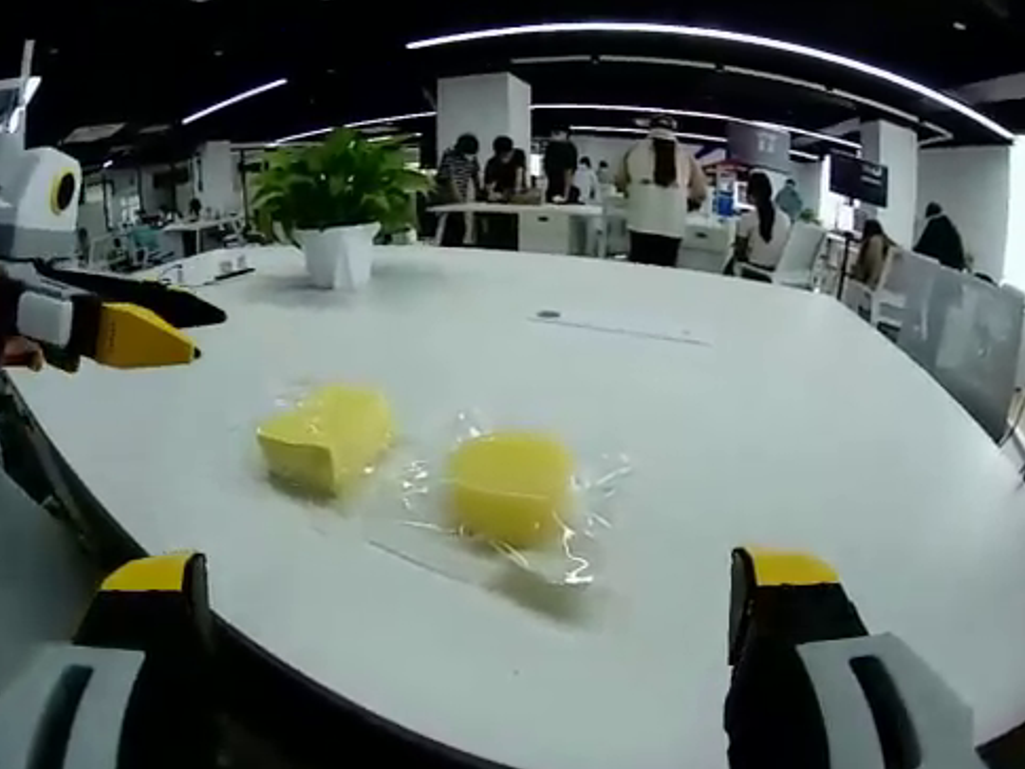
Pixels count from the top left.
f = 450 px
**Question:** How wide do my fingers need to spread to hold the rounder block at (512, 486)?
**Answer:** 7.2 centimetres

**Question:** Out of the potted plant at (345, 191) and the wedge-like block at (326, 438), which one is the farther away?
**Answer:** the potted plant

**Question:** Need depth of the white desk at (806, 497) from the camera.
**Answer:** 26.4 centimetres

